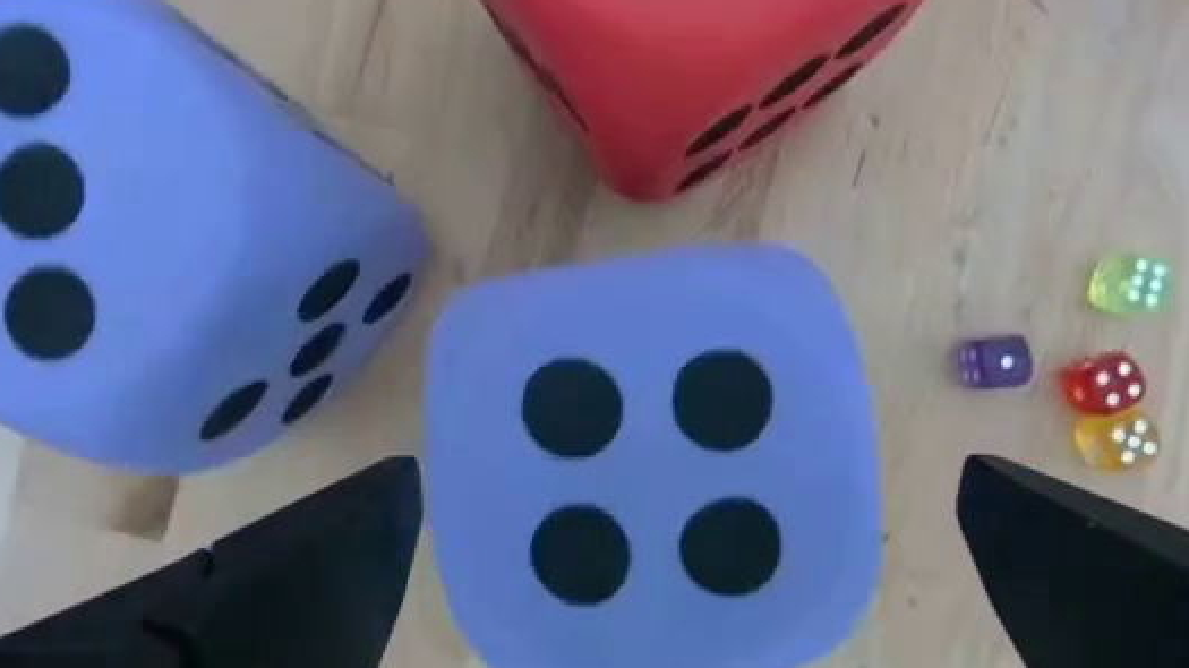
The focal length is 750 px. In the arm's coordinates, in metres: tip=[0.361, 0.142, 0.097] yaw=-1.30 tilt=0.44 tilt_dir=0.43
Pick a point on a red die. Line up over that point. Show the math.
Red die: at (680, 41)
Going straight down, the gripper lands at: (688, 482)
Offset right in the picture ≈ -0.001 m
Offset up in the picture ≈ 0.075 m
Picture right, in the arm's axes = (cos(yaw), sin(yaw)) = (cos(-1.30), sin(-1.30)) = (0.267, -0.964)
Picture up, in the arm's axes = (-sin(yaw), cos(yaw)) = (0.964, 0.267)
Move = offset right × picture right + offset up × picture up = -0.001 × (0.267, -0.964) + 0.075 × (0.964, 0.267) = (0.072, 0.021) m
New position = tip + move = (0.361, 0.142) + (0.072, 0.021) = (0.433, 0.163) m
Length of the move = √(0.072² + 0.021²) = 0.075 m
Lined up already (within 0.02 m)? 0.075 ≥ 0.02, so no
